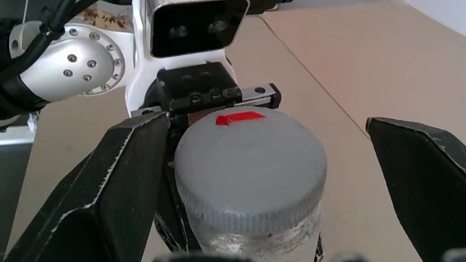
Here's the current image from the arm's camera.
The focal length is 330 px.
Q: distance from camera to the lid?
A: In this image, the depth of the lid is roughly 4 inches.
